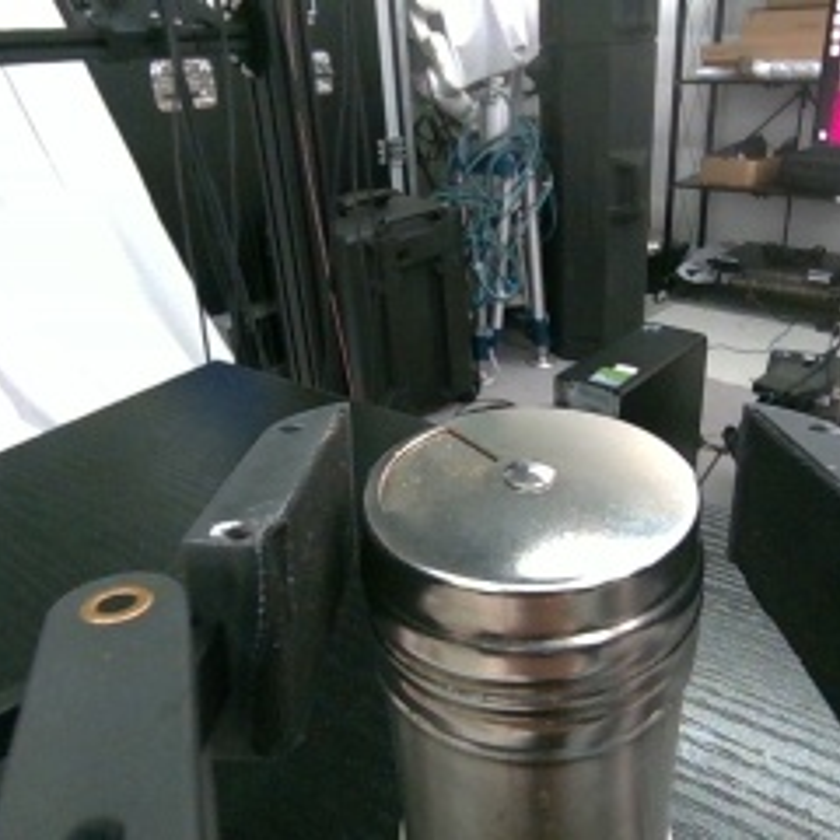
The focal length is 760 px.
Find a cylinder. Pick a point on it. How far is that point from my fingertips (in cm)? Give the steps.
Where the fingertips would meet: pixel (535, 462), depth ≈ 11.2 cm
Cylinder: pixel (533, 558), depth ≈ 7.1 cm
Ahead = object depth - fingertip depth = 7.1 - 11.2 = -4.1 cm
Right of the fingertips ≈ -0.3 cm
Down from the fingertips ≈ 0.7 cm
Distance = sqrt(ahead^2 + right^2 + down^2) = sqrt((-4.1)^2 + (-0.3)^2 + 0.7^2) = 4.2 cm
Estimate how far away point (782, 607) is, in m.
0.09
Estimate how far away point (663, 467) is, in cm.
8.5
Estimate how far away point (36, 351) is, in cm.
164.2
